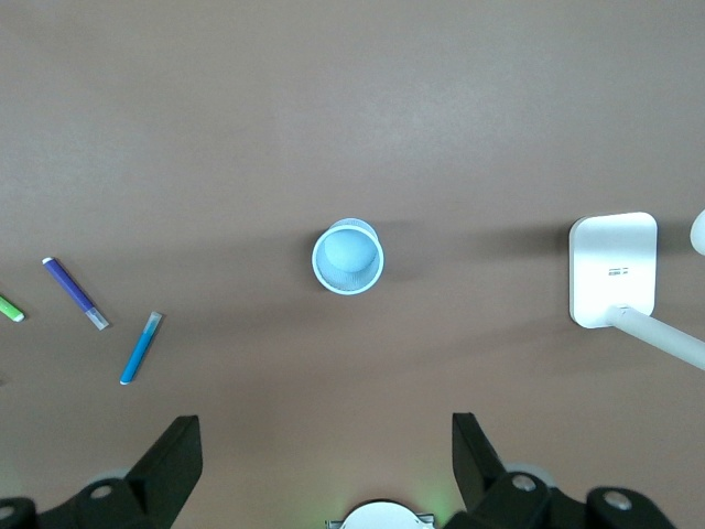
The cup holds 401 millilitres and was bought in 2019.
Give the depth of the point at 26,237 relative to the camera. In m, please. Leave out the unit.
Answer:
0.631
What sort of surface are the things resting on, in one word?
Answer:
Tabletop
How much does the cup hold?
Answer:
The cup holds 401 millilitres.
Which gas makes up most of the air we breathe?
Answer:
Nitrogen
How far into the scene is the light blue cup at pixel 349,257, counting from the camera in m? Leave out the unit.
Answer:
0.618
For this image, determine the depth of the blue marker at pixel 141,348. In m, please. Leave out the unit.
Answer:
0.653
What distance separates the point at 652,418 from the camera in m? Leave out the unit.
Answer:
0.676
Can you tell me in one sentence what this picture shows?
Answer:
A light blue cup, a few markers and a white object with a long arm sit on a plain greyish-brown surface, with black gripper fingers at the bottom edge.
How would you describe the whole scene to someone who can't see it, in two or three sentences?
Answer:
A light blue cup stands near the middle of a smooth, mostly empty greyish-brown surface. To the left lie a purple-blue marker, a blue marker and part of a green one, while on the right is a white rounded base with a white arm. Two dark gripper fingers reach in from the bottom.
